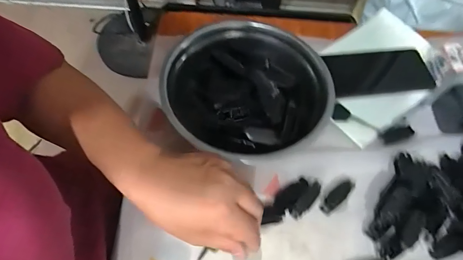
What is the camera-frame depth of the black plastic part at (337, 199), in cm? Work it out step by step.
Opposite edges: (321, 211), (352, 181)
Real span across the view: about 5.0 cm
Span in pixels = sqrt((352 - 321)^2 + (211 - 181)^2) = 43 px
Focal length: about 300 px
Depth = focal length * real span / span in pixels = 300 * 5.0 / 43 = 34.9 cm
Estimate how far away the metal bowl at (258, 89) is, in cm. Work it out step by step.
Opposite edges: (159, 89), (334, 89)
Real span across the view: about 22.4 cm
Span in pixels = 334 - 159 = 175 px
Depth = focal length * real span / span in pixels = 300 * 22.4 / 175 = 38.4 cm
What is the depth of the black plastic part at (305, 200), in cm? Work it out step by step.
Opposite edges: (320, 184), (292, 217)
Real span across the view: about 5.0 cm
Span in pixels = sqrt((320 - 292)^2 + (217 - 184)^2) = 43 px
Depth = focal length * real span / span in pixels = 300 * 5.0 / 43 = 34.9 cm
